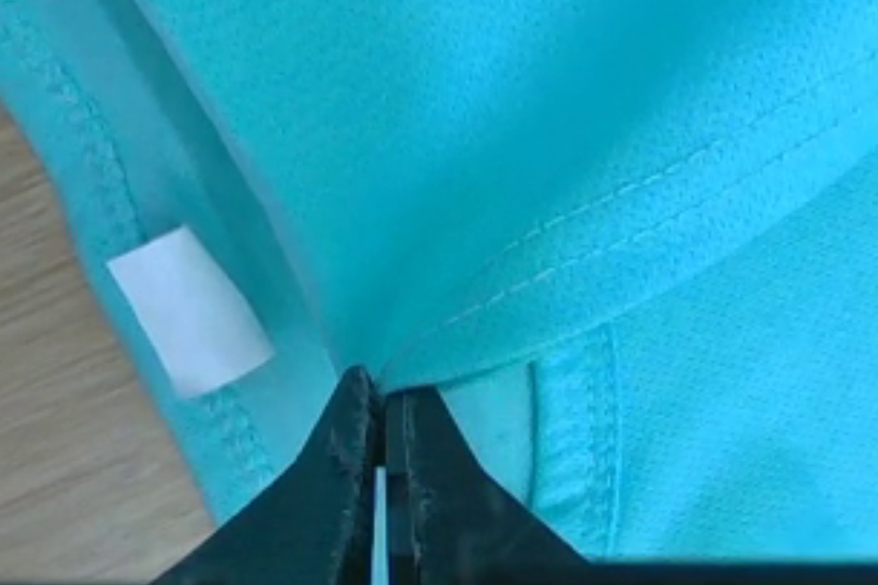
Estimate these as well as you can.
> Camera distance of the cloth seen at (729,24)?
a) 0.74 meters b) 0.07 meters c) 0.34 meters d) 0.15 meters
d
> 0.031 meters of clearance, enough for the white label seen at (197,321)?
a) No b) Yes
b
